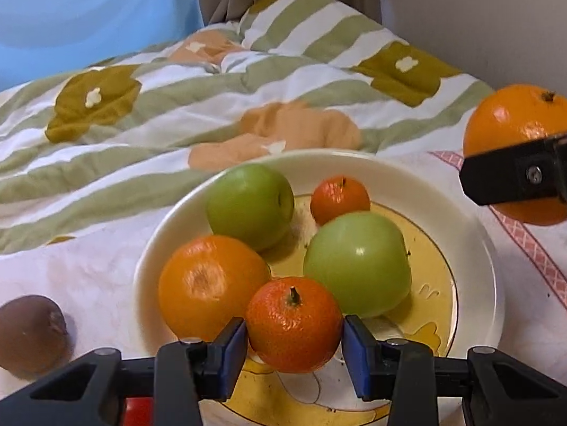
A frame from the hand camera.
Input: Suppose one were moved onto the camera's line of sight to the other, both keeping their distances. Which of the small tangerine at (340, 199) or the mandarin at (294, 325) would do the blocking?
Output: the mandarin
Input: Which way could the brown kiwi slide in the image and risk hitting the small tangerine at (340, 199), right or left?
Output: right
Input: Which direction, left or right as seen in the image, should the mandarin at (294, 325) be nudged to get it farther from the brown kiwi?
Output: right
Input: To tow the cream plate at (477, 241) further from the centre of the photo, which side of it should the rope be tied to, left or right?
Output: right
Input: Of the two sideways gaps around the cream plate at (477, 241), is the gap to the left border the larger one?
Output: yes
